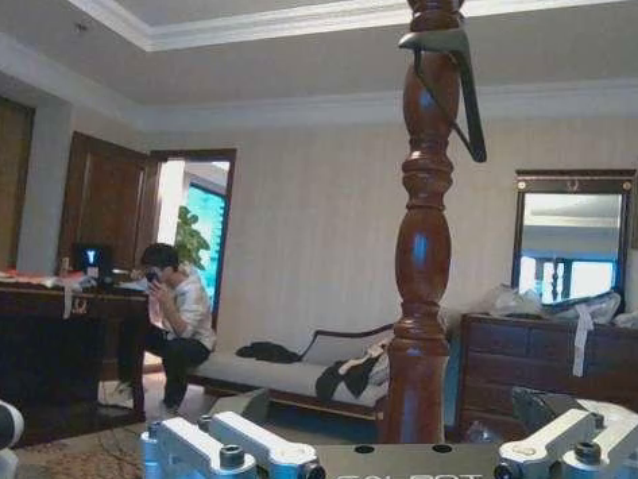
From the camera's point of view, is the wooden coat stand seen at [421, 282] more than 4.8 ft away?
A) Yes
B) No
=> B)
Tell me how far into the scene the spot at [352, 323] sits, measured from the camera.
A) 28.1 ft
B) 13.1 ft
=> B)
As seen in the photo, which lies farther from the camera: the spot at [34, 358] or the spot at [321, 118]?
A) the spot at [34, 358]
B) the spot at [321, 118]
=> B)
